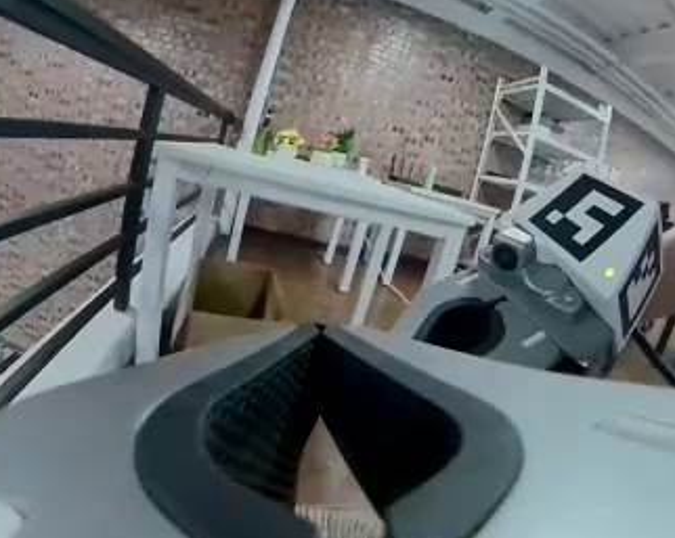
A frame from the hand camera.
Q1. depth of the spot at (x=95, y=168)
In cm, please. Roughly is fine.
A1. 198

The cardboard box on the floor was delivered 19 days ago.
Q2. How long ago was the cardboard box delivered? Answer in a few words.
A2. 19 days ago

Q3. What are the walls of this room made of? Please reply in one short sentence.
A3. The walls are made of brick.

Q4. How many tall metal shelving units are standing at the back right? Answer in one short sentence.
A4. There is one shelving unit.

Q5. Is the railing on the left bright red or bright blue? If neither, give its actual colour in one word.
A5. Black

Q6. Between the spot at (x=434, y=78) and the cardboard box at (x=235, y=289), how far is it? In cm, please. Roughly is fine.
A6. 224

